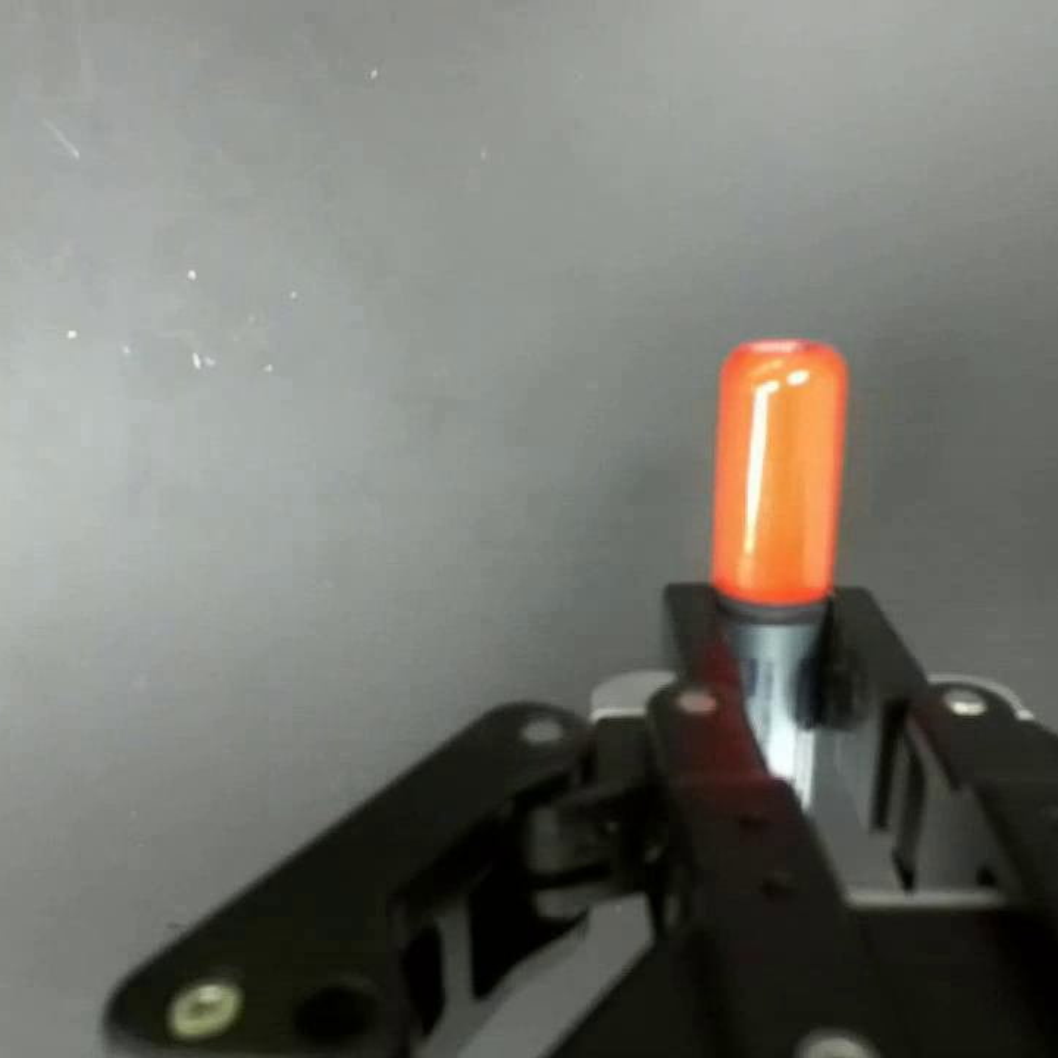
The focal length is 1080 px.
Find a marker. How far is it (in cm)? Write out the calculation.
Location: (786, 376)
Opposite edges: (712, 566), (833, 573)
Size in pixels = √((833 − 712)² + (573 − 566)²) = 121 px
True size ≈ 1.8 cm
Depth = focal length × true size / size in pixels = 1080 × 1.8 / 121 = 16.1 cm
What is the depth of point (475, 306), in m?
0.233
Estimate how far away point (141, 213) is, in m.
0.227
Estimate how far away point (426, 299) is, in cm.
23.2
